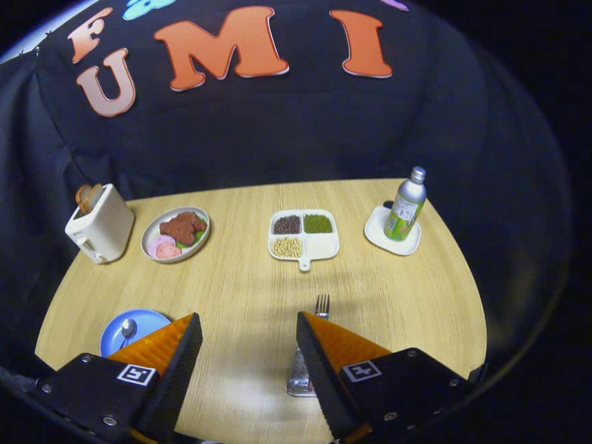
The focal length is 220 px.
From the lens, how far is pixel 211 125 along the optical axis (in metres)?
0.583

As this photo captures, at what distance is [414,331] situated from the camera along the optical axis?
0.313 m

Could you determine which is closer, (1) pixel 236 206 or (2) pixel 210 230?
(2) pixel 210 230

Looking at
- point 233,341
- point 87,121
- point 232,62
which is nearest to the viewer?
point 233,341

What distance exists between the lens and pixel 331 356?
8.8cm

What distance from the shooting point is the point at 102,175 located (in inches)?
28.04

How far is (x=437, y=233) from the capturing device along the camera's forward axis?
0.485 meters

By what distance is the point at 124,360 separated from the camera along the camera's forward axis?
0.059 meters

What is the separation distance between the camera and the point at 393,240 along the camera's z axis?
47.8cm

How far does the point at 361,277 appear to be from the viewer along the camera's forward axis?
417 millimetres

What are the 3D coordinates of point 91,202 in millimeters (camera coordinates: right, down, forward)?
(-522, -64, 396)

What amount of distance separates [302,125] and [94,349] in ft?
2.832

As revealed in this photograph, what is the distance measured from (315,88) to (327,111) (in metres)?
0.085

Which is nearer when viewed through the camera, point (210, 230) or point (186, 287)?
point (186, 287)

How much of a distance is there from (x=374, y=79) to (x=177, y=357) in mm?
696

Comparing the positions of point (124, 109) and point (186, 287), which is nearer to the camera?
point (186, 287)

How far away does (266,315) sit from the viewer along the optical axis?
0.365m

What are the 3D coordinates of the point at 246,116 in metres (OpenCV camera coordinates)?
(-0.126, -0.350, 0.564)

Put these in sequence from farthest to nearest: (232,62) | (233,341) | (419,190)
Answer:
(232,62) → (419,190) → (233,341)

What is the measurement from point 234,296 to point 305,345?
0.320 m

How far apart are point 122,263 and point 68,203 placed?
64.8 centimetres

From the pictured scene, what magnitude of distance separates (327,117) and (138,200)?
0.744 m

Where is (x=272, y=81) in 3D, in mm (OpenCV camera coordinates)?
(-37, -425, 478)
